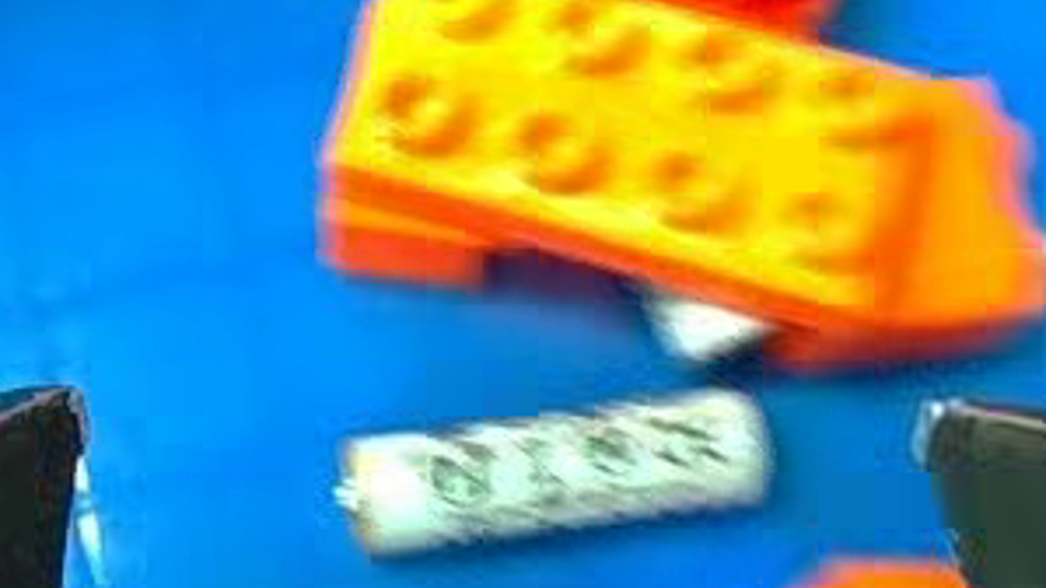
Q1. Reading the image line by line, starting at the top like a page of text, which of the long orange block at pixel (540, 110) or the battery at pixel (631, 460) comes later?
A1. the battery

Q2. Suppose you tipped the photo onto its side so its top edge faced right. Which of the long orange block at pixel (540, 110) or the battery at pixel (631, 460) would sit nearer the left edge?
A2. the battery

